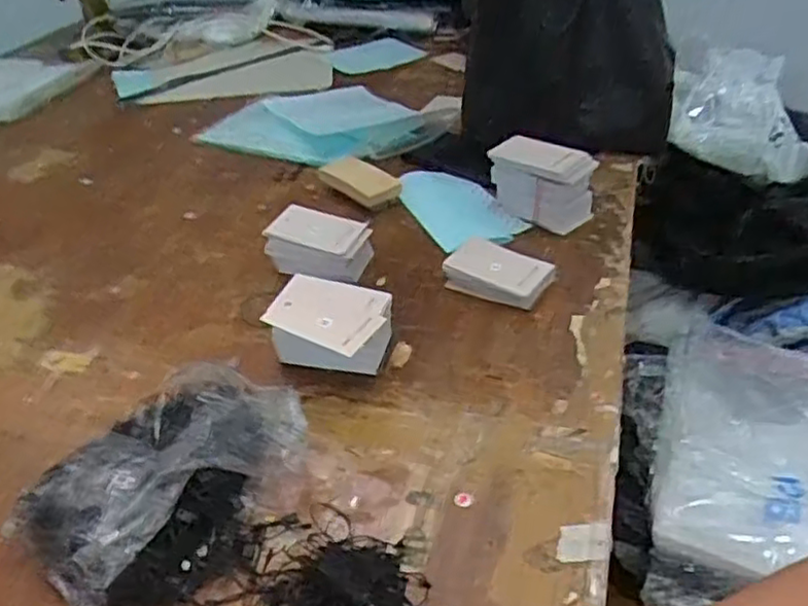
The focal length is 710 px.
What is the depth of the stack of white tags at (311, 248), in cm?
67.1
